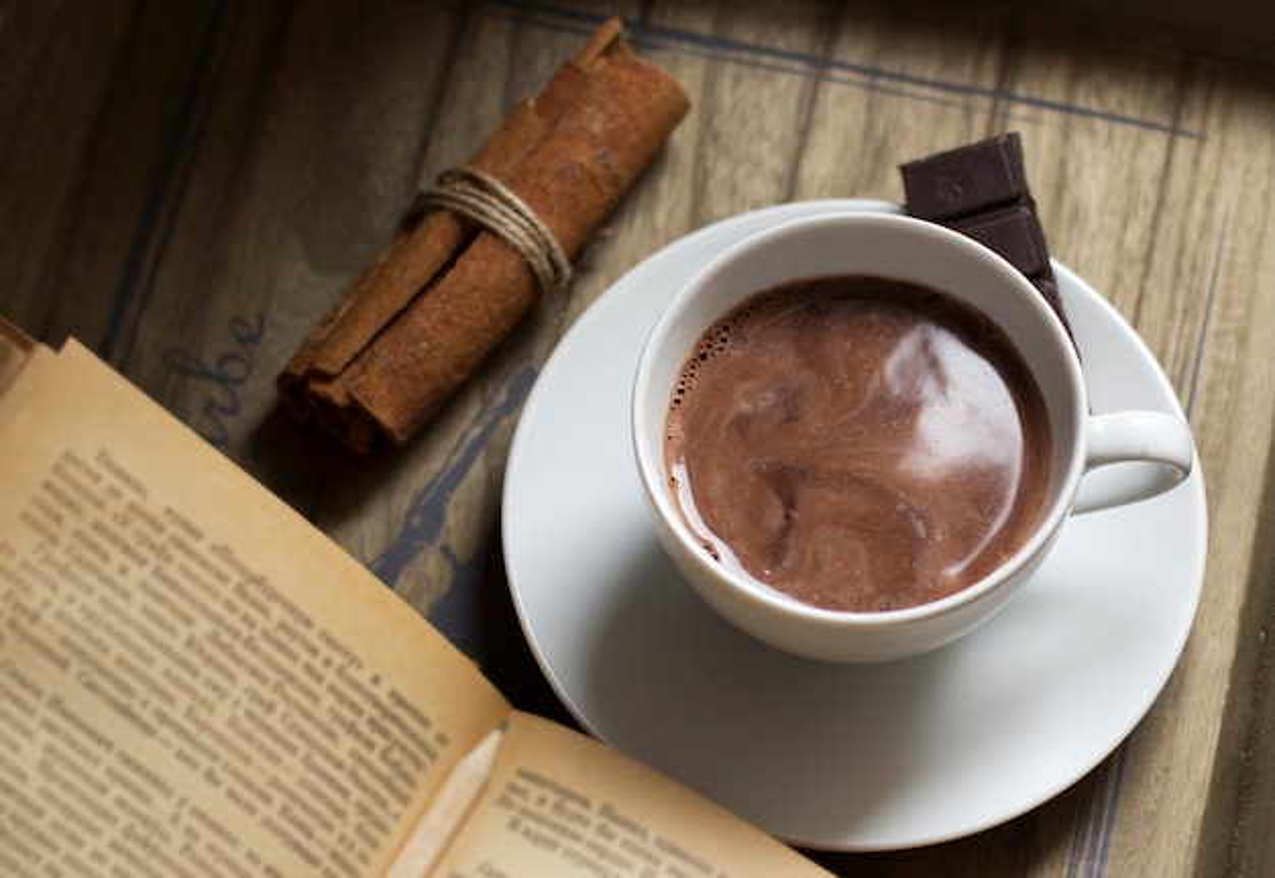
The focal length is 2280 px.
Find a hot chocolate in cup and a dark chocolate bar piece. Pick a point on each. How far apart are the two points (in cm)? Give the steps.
Hot chocolate in cup: at (872, 434), depth ≈ 45.4 cm
Dark chocolate bar piece: at (986, 204), depth ≈ 47.9 cm
Difference in the image plane ≈ 5.5 cm
Depth difference = 47.9 − 45.4 = 2.5 cm
Total distance = √(difference in the image plane² + depth difference²) = √(5.5² + 2.5²) = 6.0 cm
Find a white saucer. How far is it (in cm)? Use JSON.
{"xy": [803, 709], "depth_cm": 46.6}
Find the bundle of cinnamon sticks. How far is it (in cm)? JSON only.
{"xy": [473, 257], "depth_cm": 51.4}
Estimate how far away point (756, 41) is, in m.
0.551
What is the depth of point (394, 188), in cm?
54.6
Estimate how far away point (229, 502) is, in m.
0.456
